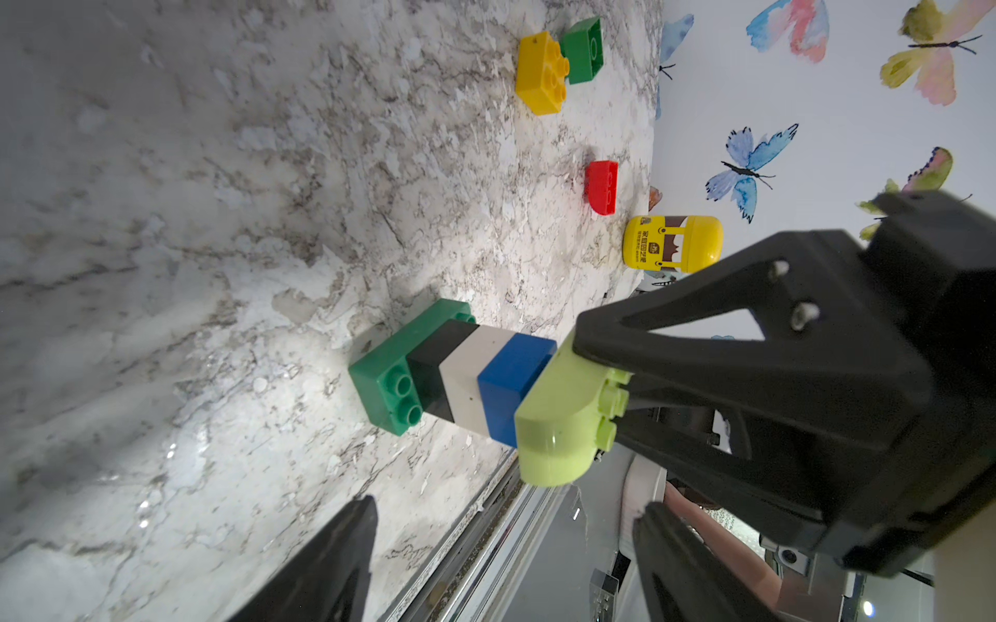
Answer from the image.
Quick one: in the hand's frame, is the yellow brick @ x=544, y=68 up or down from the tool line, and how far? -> 11.9 cm up.
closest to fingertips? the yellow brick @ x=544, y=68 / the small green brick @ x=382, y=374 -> The small green brick.
